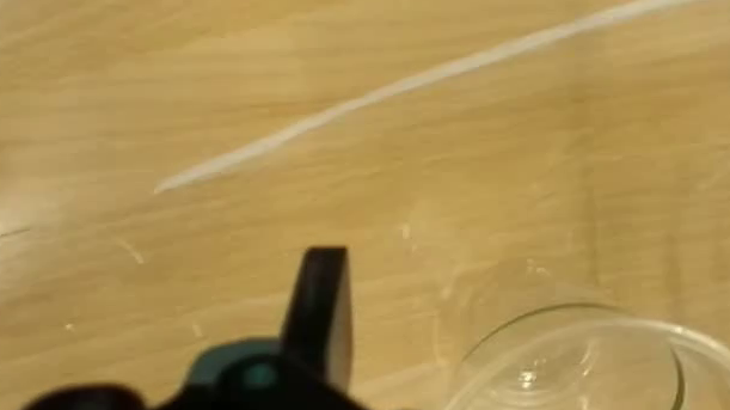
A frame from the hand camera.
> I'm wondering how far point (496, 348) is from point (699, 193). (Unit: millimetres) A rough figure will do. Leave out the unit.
91
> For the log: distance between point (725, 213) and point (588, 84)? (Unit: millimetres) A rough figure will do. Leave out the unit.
69
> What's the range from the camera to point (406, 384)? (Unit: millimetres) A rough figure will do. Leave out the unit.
315
